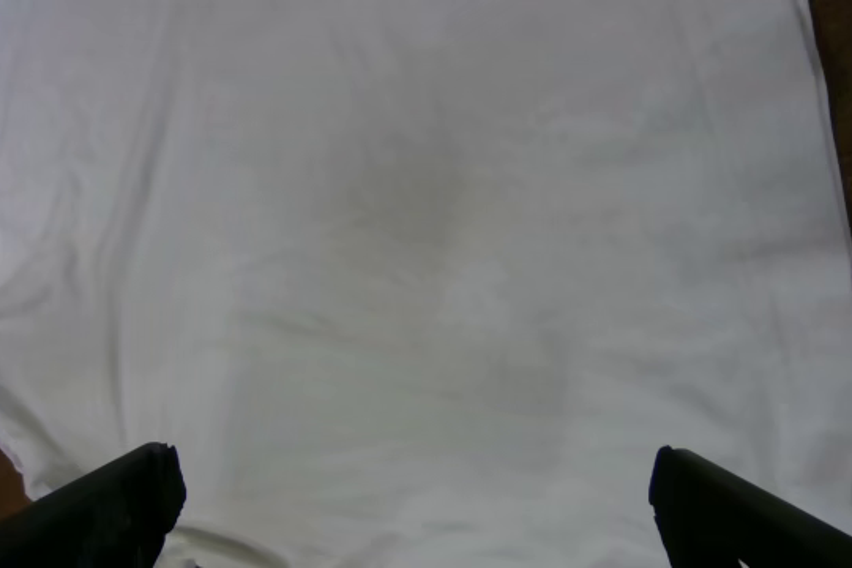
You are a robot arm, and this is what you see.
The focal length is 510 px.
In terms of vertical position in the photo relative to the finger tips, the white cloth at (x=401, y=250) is further up.
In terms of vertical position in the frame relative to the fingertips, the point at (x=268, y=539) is further down.
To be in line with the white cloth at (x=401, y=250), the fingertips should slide 0.3 inches left.
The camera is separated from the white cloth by 8.8 inches.
